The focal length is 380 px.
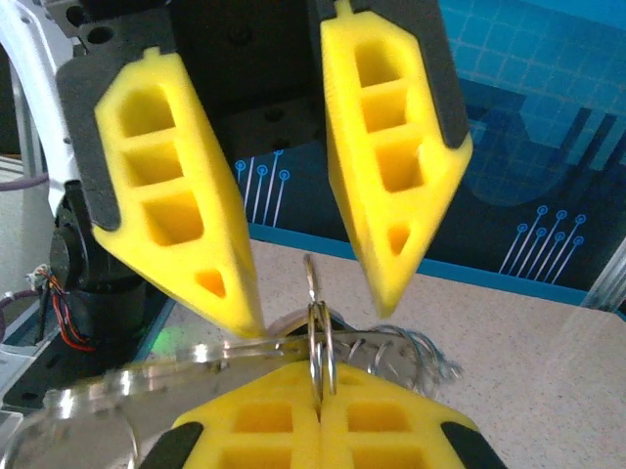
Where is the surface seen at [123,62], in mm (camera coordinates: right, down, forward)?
(-41, -38, 82)

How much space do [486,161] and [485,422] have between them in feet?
1.324

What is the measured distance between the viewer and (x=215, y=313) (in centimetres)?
7.5

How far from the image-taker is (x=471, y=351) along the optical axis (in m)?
0.477

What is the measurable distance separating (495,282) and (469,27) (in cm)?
42.3

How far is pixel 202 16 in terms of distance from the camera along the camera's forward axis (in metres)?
0.095

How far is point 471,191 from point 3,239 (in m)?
0.668

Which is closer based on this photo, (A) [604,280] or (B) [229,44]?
(B) [229,44]

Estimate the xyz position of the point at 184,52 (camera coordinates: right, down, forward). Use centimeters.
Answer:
(-3.2, -4.5, 9.2)

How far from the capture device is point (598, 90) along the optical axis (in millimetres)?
568

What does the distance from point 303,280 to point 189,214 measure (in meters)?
0.452

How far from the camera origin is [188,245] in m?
0.076

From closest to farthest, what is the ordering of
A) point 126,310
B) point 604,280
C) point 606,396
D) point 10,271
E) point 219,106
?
point 219,106
point 126,310
point 10,271
point 606,396
point 604,280

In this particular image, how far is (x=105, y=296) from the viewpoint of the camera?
1.042ft

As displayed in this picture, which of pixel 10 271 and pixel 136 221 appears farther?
pixel 10 271

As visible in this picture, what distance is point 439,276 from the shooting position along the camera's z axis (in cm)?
65.9

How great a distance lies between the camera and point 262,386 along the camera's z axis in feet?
0.251
